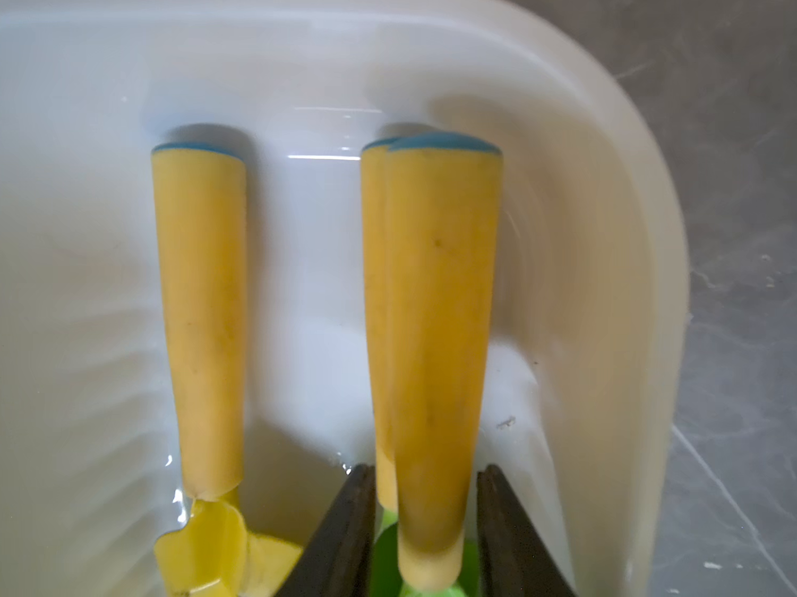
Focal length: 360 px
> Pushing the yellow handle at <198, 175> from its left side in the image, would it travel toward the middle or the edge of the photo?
the middle
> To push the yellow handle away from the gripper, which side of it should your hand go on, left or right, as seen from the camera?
right
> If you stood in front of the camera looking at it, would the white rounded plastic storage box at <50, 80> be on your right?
yes
